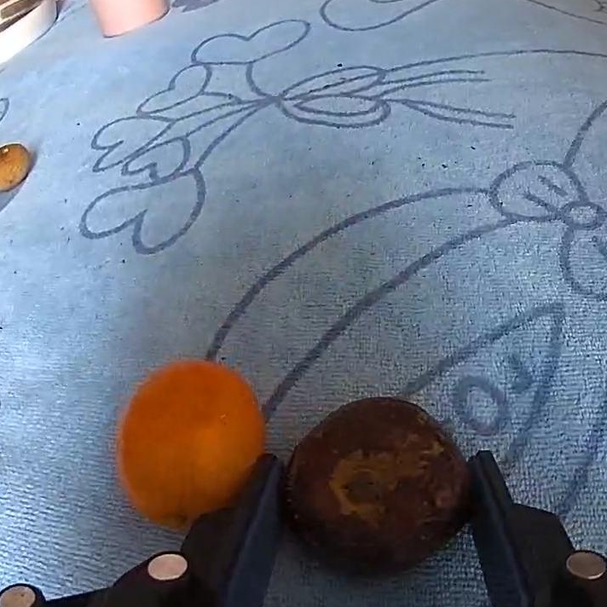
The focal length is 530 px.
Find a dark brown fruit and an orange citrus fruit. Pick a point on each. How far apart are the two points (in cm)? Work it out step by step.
Dark brown fruit: pixel (373, 479), depth ~ 10.4 cm
Orange citrus fruit: pixel (189, 433), depth ~ 10.8 cm
Gap in the image plane ~ 4.1 cm
Depth gap = 10.8 - 10.4 = 0.4 cm
Total distance = sqrt(gap in the image plane**2 + depth gap**2) = sqrt(4.1**2 + 0.4**2) = 4.1 cm
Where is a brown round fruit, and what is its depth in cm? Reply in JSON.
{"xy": [8, 164], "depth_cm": 21.7}
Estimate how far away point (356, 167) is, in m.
0.202
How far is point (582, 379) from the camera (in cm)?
13.7
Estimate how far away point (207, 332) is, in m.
0.159
